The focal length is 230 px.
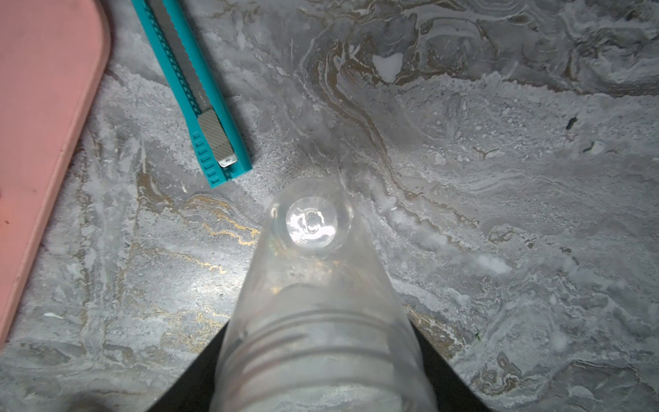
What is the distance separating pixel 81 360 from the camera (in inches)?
8.12

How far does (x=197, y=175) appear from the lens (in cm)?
17.5

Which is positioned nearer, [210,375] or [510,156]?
[210,375]

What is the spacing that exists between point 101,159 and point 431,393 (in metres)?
0.23

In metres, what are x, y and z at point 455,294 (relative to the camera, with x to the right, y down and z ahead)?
(0.122, 0.077, 0.206)

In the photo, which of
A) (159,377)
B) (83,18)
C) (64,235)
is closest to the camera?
(83,18)

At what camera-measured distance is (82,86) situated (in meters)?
0.16

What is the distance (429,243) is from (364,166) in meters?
0.08

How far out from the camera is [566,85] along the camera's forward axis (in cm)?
17.1

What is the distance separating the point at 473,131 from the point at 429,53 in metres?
0.06

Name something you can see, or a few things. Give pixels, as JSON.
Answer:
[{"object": "empty jar", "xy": [313, 286]}]

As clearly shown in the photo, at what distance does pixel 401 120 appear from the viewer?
0.17m

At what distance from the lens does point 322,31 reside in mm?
158

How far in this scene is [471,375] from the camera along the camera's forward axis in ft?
0.74

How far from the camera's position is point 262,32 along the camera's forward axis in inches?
6.17

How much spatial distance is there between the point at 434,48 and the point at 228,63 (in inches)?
5.70

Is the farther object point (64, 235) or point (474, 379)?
point (474, 379)

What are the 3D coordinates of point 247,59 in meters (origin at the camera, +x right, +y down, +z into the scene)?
(-0.050, -0.092, 0.160)
